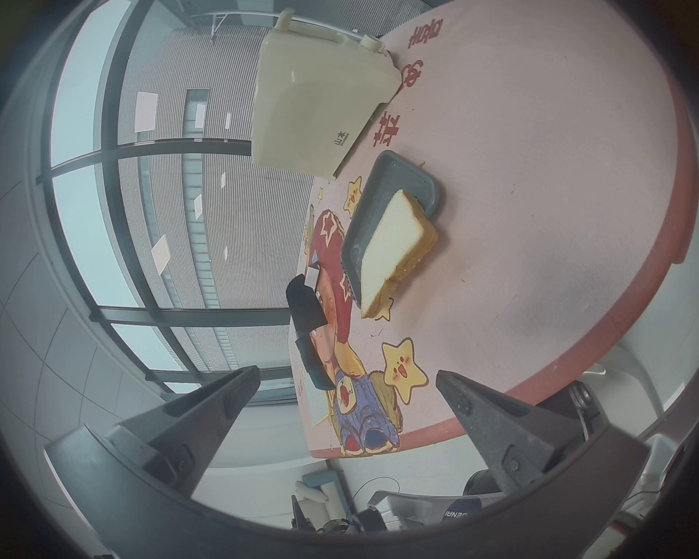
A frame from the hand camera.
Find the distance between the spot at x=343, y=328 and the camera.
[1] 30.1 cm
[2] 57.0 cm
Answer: [1]
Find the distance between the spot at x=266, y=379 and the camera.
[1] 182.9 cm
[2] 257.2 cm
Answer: [2]
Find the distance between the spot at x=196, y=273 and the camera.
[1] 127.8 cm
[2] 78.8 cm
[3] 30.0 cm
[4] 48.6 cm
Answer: [1]
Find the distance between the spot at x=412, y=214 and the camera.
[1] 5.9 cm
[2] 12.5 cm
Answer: [2]
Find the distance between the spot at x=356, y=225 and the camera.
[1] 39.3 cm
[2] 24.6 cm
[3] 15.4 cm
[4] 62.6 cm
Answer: [2]
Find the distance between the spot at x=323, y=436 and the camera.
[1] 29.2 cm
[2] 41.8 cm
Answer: [2]
